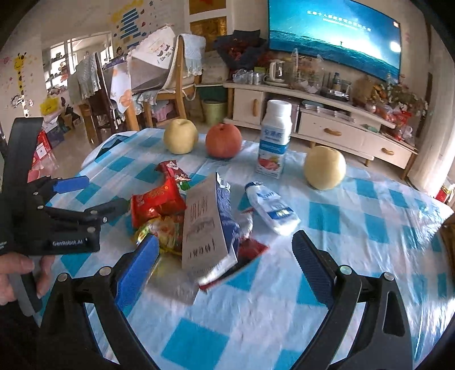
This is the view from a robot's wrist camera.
I need to know which of the red apple seen at x=223, y=139 and the white bottle seen at x=278, y=216 is farther from the camera. The red apple
I'm wondering whether the red apple seen at x=223, y=139 is less wide than 4.9 cm. (Y/N) N
